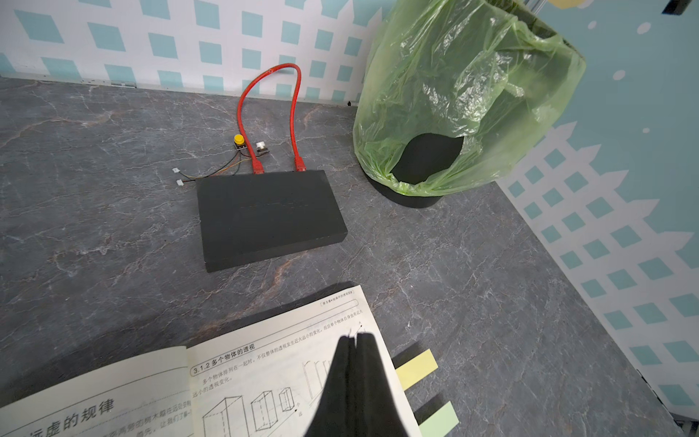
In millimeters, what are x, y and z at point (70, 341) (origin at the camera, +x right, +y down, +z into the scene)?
(-224, 96, 194)

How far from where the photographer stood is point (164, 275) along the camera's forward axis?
239mm

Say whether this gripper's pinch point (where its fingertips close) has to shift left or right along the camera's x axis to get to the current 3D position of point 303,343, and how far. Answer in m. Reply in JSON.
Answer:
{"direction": "left", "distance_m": 0.048}

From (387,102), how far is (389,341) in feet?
0.82

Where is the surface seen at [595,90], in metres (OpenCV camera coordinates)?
(0.459, -0.214, 0.461)

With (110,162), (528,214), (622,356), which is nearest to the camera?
(110,162)

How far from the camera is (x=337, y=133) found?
0.45 metres

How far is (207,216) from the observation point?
25.8 centimetres

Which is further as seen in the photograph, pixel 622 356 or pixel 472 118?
pixel 622 356

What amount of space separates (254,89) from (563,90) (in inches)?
17.73

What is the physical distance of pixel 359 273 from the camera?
313mm

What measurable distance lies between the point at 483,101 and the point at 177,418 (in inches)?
13.62

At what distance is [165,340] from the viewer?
21.2cm

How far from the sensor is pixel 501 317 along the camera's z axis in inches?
13.91

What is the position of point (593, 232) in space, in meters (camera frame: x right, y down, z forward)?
(0.470, 0.039, 0.476)

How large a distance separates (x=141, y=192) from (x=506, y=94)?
1.330 ft

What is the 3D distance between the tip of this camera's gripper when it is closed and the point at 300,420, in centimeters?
16.4

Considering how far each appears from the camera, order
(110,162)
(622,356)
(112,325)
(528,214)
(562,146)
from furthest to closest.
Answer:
(528,214)
(562,146)
(622,356)
(110,162)
(112,325)

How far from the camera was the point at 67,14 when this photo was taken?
0.984 ft

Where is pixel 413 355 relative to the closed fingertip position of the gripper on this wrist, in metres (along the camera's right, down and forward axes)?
(0.070, 0.104, 0.185)

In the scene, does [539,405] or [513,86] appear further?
[539,405]

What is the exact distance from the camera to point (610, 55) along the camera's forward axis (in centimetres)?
43.9

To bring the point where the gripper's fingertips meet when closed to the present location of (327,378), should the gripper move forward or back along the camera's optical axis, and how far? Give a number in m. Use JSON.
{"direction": "back", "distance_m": 0.021}

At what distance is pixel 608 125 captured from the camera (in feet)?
1.47

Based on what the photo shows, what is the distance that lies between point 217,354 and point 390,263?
0.22 metres

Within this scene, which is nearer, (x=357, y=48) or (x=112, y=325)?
(x=112, y=325)

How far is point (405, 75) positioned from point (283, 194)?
18.6cm
